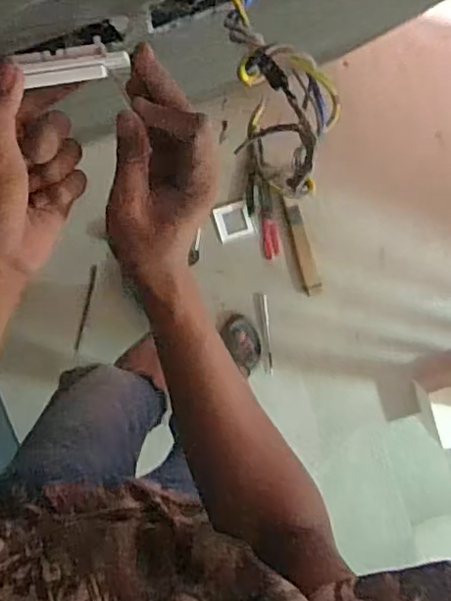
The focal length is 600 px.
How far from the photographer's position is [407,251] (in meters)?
1.53

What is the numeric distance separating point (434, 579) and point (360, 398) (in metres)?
1.16

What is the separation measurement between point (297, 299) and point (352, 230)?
0.23 meters

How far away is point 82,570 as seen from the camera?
1.434 feet

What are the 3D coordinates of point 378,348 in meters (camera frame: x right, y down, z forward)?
(0.370, 0.110, 1.531)

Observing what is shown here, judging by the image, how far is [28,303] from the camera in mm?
1370

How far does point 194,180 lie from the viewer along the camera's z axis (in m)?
0.38

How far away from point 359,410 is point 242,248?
1.615 feet

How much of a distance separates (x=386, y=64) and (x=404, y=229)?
1.321 feet

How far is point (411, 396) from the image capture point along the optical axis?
1.58 meters

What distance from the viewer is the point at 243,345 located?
147.7 cm

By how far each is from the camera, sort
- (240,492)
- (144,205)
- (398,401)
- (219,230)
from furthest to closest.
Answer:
1. (398,401)
2. (219,230)
3. (240,492)
4. (144,205)

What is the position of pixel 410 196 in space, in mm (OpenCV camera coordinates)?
(449, -258, 1492)

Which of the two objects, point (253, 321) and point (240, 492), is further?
point (253, 321)

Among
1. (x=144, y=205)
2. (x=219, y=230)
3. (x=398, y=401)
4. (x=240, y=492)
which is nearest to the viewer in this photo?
(x=144, y=205)

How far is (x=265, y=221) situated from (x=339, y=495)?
0.70m

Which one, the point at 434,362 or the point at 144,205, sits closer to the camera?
the point at 144,205

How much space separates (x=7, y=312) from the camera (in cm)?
38.4

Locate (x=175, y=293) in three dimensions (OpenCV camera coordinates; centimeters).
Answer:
(-3.6, -0.6, 42.5)

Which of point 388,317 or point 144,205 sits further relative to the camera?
point 388,317

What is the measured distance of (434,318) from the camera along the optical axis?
60.90 inches

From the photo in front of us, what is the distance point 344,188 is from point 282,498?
1.13 meters

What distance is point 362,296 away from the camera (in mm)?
1554
